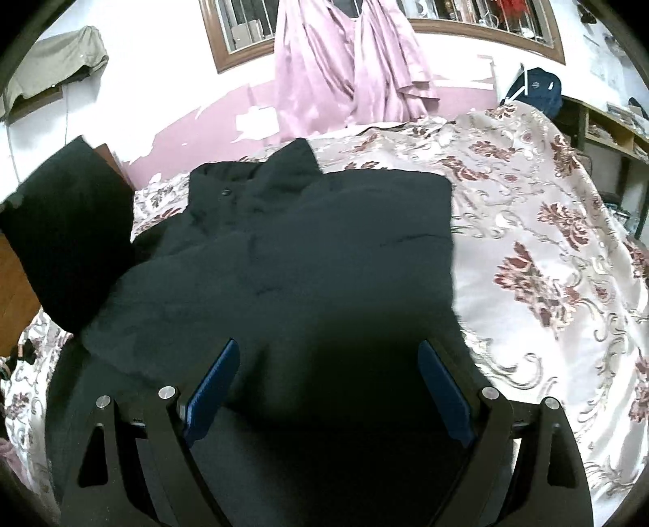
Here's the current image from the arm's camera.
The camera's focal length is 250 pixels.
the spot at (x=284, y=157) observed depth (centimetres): 29.7
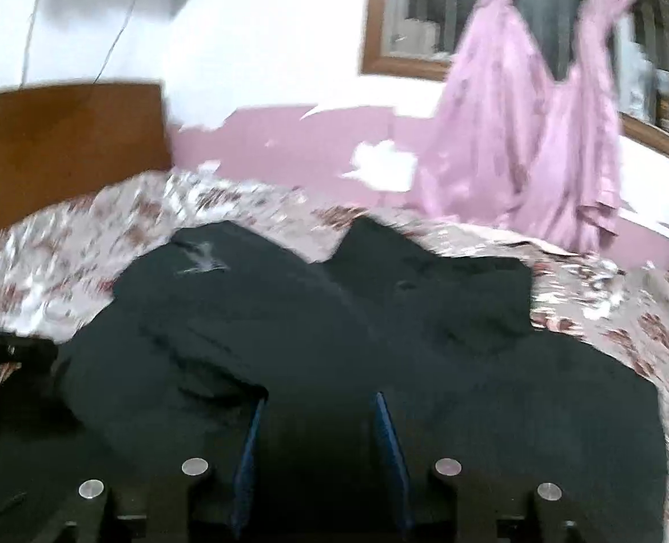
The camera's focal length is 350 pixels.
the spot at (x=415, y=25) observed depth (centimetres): 98.7
